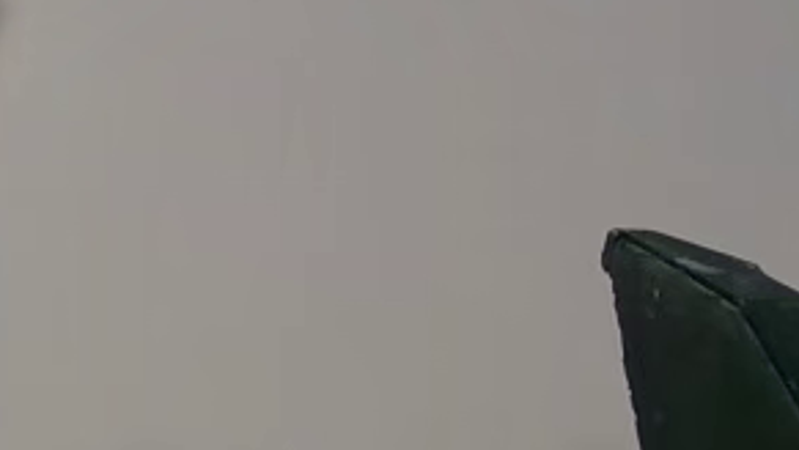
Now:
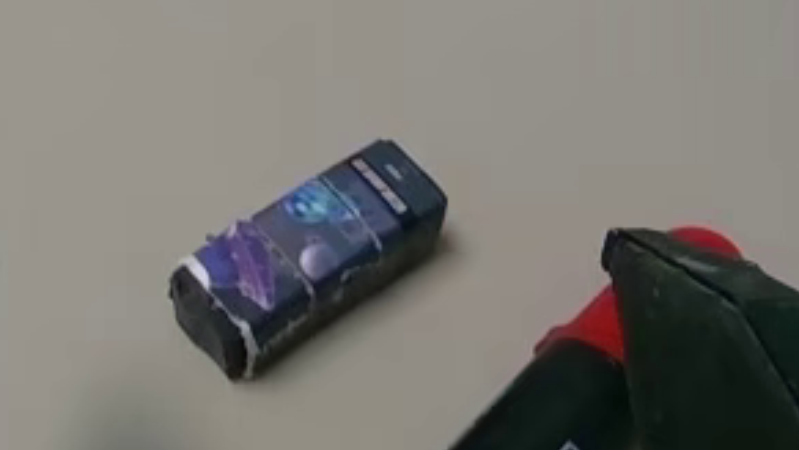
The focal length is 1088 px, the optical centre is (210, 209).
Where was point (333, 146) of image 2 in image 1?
out of view
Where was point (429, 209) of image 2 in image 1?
out of view
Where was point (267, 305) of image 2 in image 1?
out of view
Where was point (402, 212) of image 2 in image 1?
out of view
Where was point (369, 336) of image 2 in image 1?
out of view
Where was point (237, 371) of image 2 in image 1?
out of view
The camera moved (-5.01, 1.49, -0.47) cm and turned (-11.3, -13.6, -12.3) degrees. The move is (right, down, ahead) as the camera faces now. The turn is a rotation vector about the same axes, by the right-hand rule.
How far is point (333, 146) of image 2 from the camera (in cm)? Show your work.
In image 1: out of view, so can't triangulate
Depth ≈ 19.3 cm
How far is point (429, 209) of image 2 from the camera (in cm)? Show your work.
In image 1: out of view, so can't triangulate
Depth ≈ 16.8 cm
